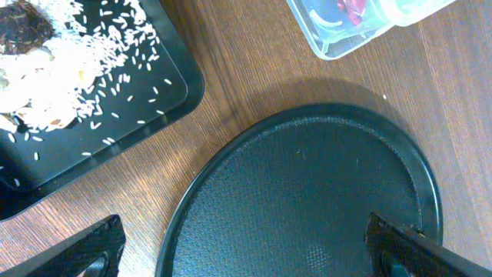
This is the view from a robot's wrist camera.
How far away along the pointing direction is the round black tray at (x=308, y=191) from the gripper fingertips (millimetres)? 157 mm
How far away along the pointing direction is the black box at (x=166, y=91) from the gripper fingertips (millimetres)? 152 mm
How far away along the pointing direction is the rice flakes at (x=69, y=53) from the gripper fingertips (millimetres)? 137 mm
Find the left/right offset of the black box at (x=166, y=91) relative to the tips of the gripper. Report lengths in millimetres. 73 mm left
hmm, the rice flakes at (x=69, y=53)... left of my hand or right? left
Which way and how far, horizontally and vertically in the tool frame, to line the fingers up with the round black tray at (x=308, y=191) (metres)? 0.070 m right / 0.106 m down
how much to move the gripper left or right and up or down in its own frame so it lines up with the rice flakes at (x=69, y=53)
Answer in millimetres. 142 mm left / 47 mm up
